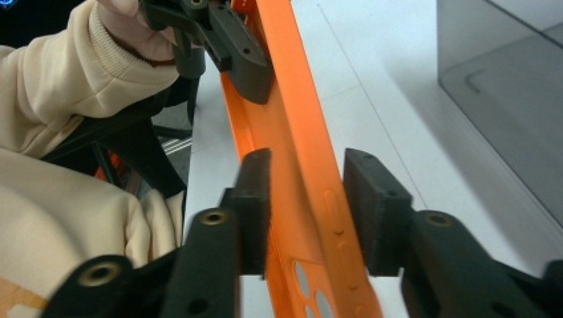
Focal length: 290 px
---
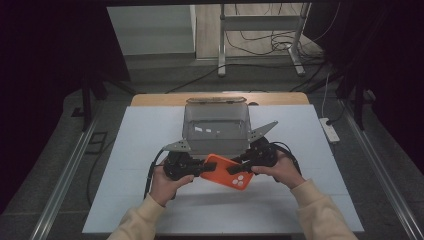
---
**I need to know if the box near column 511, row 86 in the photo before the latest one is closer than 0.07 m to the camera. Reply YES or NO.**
NO

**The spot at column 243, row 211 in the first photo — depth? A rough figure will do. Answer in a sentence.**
The spot at column 243, row 211 in the first photo has a depth from the camera of 0.07 m.

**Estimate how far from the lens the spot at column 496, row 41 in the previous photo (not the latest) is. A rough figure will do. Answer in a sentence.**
The camera depth at the spot at column 496, row 41 in the previous photo (not the latest) is 0.15 m.

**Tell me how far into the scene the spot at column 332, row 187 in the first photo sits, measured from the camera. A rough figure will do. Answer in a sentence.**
Relative to the camera, the spot at column 332, row 187 in the first photo sits at a depth of 0.08 m.

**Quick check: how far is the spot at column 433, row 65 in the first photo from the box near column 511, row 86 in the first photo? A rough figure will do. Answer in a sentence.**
The straight-line distance between the spot at column 433, row 65 in the first photo and the box near column 511, row 86 in the first photo is 0.12 m.

